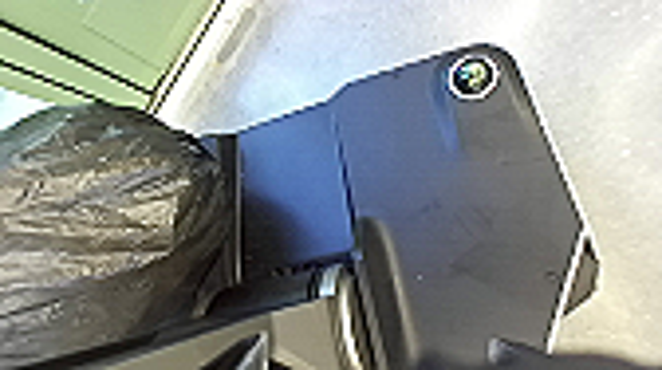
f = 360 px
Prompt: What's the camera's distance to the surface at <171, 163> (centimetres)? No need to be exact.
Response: 36 centimetres.

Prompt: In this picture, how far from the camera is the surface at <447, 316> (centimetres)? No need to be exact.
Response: 38 centimetres.

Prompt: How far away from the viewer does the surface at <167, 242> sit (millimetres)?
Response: 339 millimetres.

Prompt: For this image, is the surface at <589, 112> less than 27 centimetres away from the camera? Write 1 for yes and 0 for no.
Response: 0

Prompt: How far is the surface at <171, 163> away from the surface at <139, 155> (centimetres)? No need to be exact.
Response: 3 centimetres.

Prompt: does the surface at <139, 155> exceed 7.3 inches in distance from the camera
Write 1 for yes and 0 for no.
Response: 1

